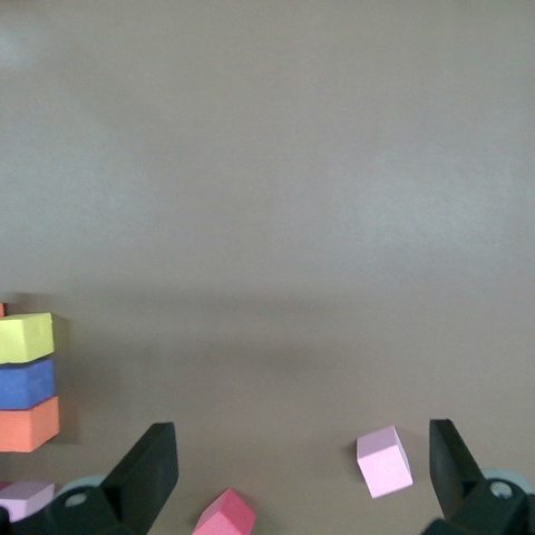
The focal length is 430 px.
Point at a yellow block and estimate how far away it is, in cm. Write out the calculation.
Location: (19, 339)
Edge pixels: (16, 316), (20, 362)
Apparent size = √((20 − 16)² + (362 − 316)²) = 46 px
Physical size ≈ 6.6 cm
Depth = focal length × physical size ÷ apparent size = 430 × 6.6 ÷ 46 = 61.7 cm
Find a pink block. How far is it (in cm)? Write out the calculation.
Location: (382, 461)
Edge pixels: (361, 470), (405, 454)
Apparent size = √((405 − 361)² + (470 − 454)²) = 47 px
Physical size ≈ 6.4 cm
Depth = focal length × physical size ÷ apparent size = 430 × 6.4 ÷ 47 = 58.6 cm
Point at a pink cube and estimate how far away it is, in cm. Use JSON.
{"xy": [23, 498], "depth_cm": 62.2}
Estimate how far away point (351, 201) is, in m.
0.627
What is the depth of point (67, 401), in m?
0.667
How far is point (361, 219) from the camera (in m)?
0.628
